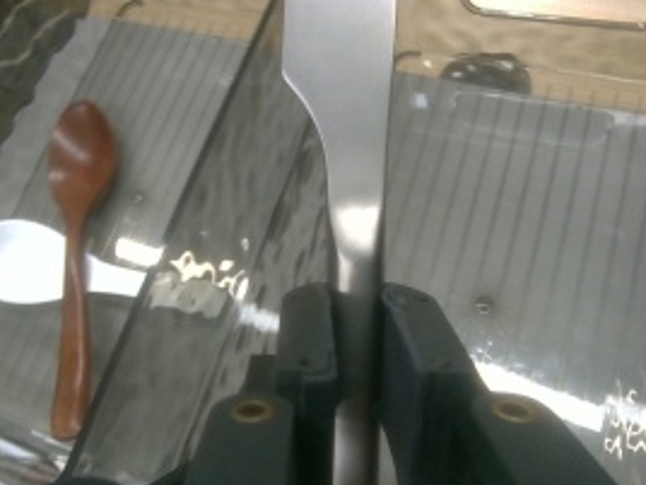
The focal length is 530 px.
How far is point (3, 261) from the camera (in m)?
0.263
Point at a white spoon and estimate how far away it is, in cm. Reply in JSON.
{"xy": [15, 247], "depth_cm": 26.5}
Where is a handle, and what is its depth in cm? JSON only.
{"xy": [73, 394], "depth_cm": 22.9}
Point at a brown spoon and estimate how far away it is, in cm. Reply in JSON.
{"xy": [83, 148], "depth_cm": 27.4}
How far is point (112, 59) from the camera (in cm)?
31.6
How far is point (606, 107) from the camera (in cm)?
24.5
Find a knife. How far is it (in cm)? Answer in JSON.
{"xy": [338, 30], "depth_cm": 9.6}
